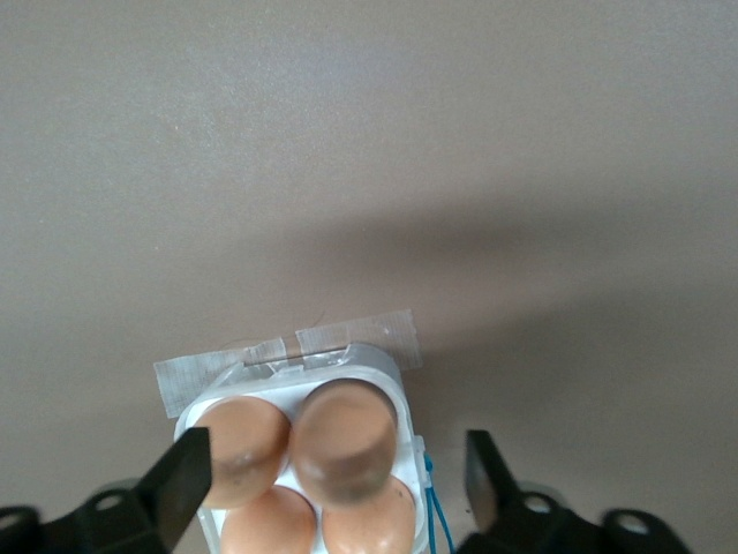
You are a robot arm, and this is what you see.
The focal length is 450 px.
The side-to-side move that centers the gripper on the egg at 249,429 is 3.8 cm left.
